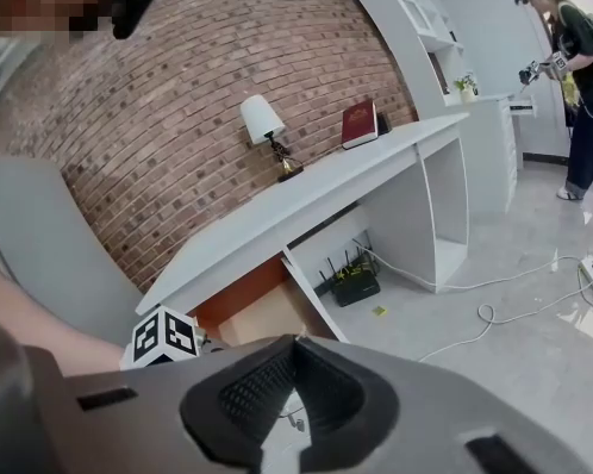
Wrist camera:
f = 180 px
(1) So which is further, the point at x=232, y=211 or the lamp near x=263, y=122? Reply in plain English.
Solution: Checking the point at x=232, y=211 against the lamp near x=263, y=122, the farther from the camera turns out to be the point at x=232, y=211.
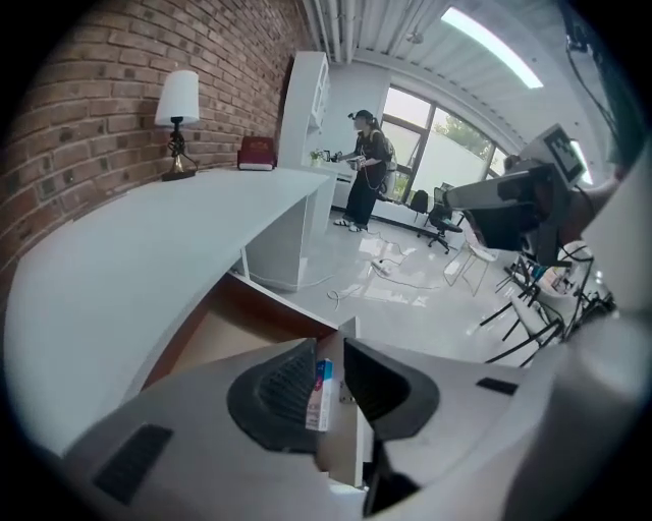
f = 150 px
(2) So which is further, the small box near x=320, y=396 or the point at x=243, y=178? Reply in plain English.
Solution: Checking the small box near x=320, y=396 against the point at x=243, y=178, the farther from the camera turns out to be the point at x=243, y=178.
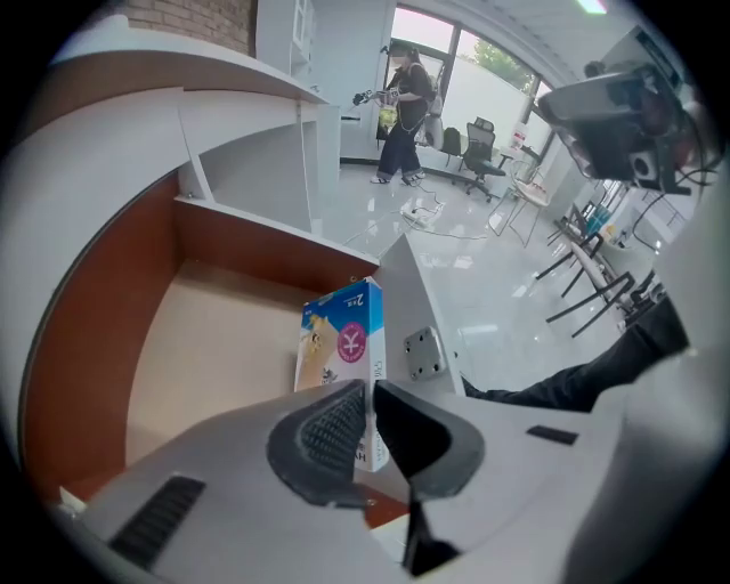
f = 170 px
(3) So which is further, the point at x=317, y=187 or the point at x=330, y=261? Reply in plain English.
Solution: Checking the point at x=317, y=187 against the point at x=330, y=261, the farther from the camera turns out to be the point at x=317, y=187.
